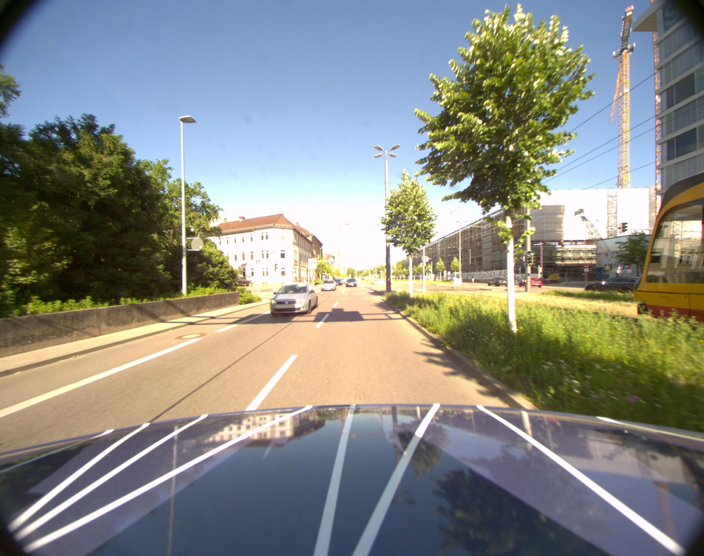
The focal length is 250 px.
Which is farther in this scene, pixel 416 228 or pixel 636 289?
pixel 416 228

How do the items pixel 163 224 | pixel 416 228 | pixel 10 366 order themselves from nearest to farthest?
pixel 10 366 < pixel 163 224 < pixel 416 228

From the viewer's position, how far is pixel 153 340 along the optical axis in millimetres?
7570

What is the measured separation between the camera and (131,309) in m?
8.00

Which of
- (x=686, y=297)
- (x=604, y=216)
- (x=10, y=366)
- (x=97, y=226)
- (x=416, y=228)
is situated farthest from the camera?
(x=604, y=216)

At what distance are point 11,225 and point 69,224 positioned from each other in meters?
1.14

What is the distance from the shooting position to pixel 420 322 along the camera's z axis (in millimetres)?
8036

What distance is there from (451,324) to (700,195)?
502 cm

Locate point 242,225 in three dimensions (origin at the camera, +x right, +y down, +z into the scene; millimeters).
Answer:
(-25600, -12780, 57282)

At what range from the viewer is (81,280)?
28.9 ft

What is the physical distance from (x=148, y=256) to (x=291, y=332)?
8.02m

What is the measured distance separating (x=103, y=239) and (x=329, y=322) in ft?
27.3

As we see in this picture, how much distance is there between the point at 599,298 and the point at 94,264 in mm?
16424

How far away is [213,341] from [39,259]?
5.59 metres

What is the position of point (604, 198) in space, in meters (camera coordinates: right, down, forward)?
(58.94, -19.19, 58.05)

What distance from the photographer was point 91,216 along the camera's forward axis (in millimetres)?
8770

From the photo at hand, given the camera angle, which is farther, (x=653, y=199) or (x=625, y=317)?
(x=625, y=317)

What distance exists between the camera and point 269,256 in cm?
5895

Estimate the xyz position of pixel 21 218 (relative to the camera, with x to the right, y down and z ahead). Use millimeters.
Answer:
(-8603, -1601, 6406)

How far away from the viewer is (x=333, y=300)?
19145 mm

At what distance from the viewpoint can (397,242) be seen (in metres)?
15.8

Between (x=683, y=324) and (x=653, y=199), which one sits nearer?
(x=683, y=324)

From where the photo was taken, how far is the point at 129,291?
9.30 m
